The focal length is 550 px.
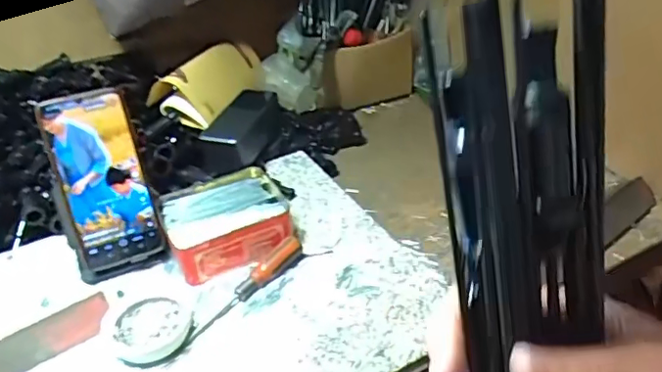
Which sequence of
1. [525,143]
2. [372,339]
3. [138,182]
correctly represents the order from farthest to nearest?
[138,182], [372,339], [525,143]

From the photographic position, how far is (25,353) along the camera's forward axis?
47.8 cm

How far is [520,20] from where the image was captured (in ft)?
0.564

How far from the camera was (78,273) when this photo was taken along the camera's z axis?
0.578 meters

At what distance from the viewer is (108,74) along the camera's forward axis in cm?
78.9

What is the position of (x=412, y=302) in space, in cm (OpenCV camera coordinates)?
(7.4, 10.6, 50.4)

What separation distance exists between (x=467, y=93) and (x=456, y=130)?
0.012 m

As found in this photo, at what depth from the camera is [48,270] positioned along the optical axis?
590 millimetres

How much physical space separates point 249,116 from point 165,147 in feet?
0.370

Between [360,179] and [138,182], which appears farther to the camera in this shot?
[360,179]

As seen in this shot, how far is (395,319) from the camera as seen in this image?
19.37 inches

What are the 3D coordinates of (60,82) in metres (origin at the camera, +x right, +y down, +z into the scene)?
(-0.352, -0.134, 0.721)

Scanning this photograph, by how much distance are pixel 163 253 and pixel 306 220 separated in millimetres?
156

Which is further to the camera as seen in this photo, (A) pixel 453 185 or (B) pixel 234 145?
(B) pixel 234 145

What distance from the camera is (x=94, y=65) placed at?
804 mm

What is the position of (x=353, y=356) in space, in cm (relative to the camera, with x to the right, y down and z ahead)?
(1.8, 14.3, 46.3)

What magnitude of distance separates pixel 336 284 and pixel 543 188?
364mm

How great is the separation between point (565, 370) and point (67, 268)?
1.777 ft

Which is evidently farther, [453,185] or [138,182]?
[138,182]

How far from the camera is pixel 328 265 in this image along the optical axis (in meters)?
0.553

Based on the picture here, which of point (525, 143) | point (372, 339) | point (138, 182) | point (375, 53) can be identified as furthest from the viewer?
point (375, 53)

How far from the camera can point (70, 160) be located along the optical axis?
533 millimetres

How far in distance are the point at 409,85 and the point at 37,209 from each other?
54.7 cm
